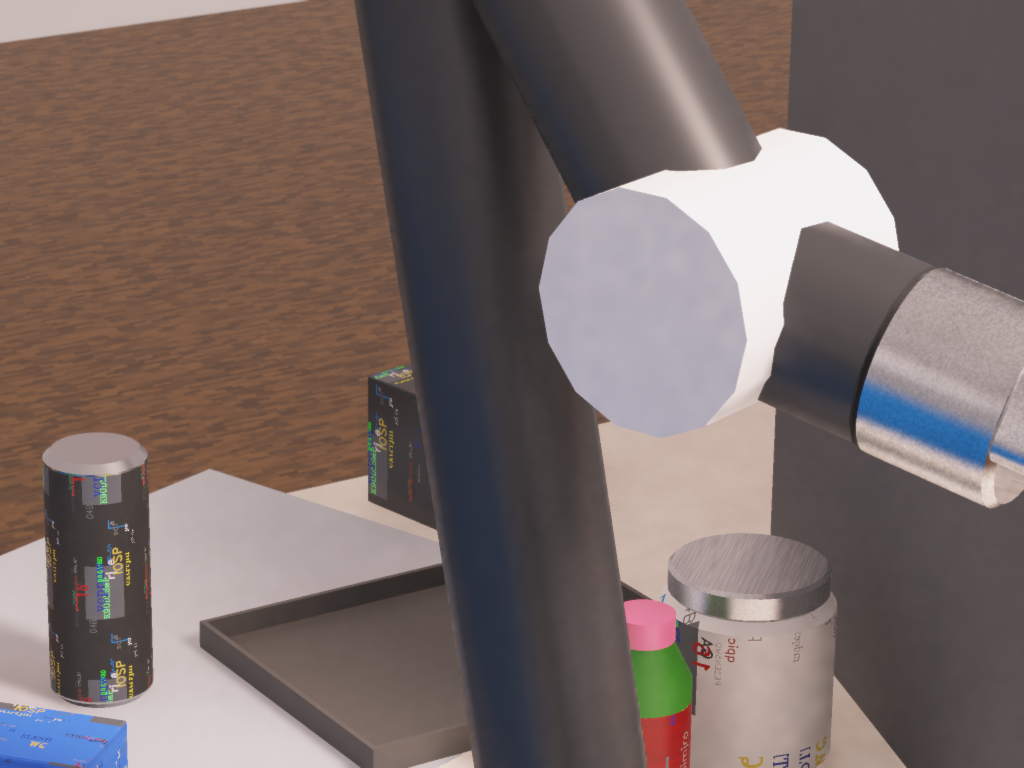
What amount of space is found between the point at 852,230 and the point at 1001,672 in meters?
0.449

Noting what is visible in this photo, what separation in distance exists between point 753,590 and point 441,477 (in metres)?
0.389

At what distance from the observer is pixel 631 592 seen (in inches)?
74.37

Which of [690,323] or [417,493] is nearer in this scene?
[690,323]

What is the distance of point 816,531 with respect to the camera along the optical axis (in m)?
1.837

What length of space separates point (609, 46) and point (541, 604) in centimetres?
23.3

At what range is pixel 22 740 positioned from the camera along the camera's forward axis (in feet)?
5.103

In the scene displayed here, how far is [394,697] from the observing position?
5.859 ft

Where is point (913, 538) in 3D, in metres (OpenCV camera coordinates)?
(0.196, 0.075, 1.691)

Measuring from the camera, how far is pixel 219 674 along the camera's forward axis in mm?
1816

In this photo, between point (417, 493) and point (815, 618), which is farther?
point (417, 493)

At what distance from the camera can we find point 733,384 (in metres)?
1.155

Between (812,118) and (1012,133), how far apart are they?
27.5 cm

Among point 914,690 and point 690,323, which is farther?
point 914,690

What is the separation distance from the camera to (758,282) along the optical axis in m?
1.151

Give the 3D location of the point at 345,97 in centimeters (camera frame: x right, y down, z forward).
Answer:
(-30.4, -52.3, 633.0)

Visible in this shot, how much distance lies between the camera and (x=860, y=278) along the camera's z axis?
1159mm

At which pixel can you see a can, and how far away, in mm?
(98, 569), 1746 mm
